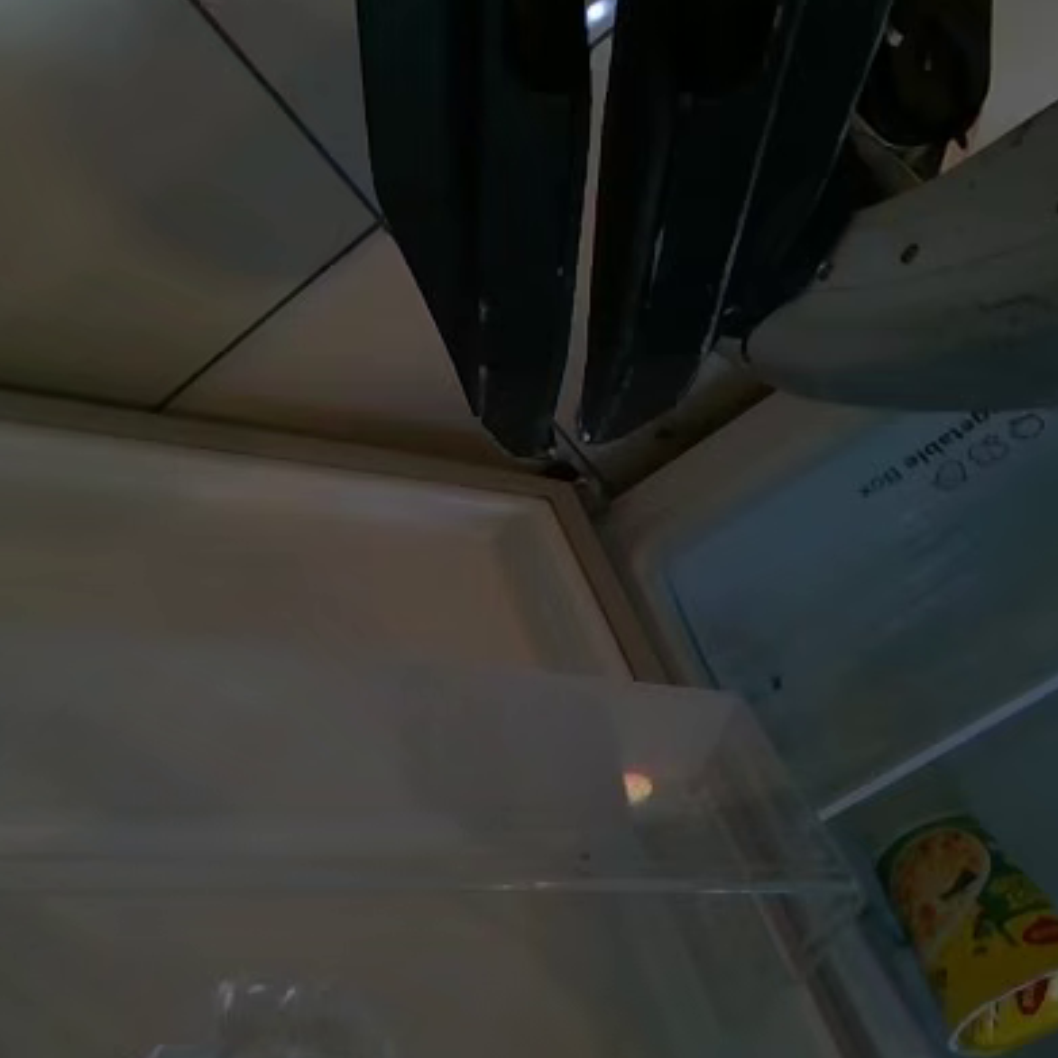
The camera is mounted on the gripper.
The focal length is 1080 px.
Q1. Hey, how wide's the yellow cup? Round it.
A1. 0.07 m

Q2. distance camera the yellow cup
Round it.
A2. 0.51 m

